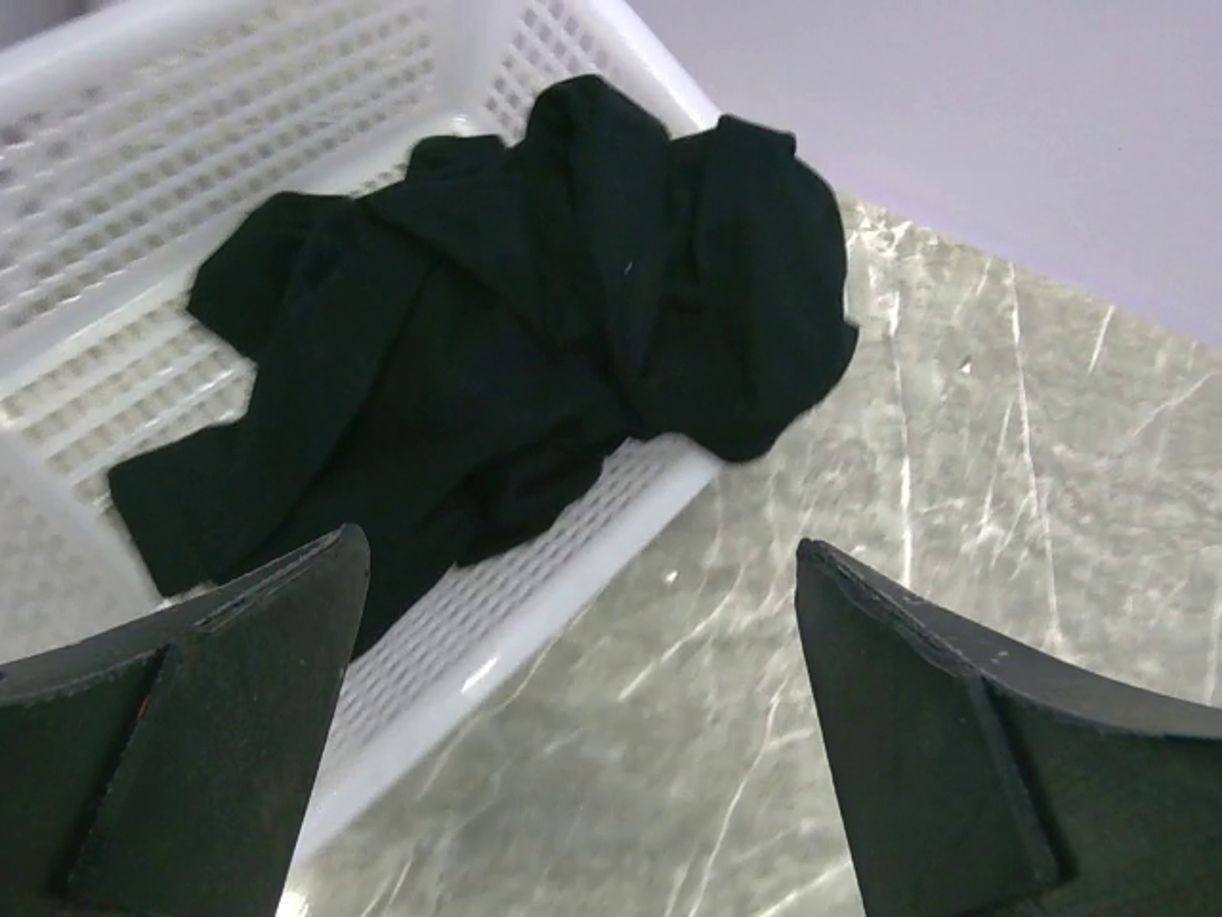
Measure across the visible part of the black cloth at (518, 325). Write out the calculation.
True size ≈ 31.6 cm
Edge pixels: (125, 518), (819, 178)
Size in pixels = √((819 − 125)² + (518 − 178)²) = 773 px
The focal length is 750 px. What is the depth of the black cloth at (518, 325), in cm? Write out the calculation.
Depth = focal length × true size ÷ size in pixels = 750 × 31.6 ÷ 773 = 30.7 cm
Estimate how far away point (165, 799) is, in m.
0.083
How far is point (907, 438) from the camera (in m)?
0.457
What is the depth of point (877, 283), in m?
0.478
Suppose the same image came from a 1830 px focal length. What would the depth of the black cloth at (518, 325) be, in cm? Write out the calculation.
Depth = focal length × true size ÷ size in pixels = 1830 × 31.6 ÷ 773 = 74.8 cm
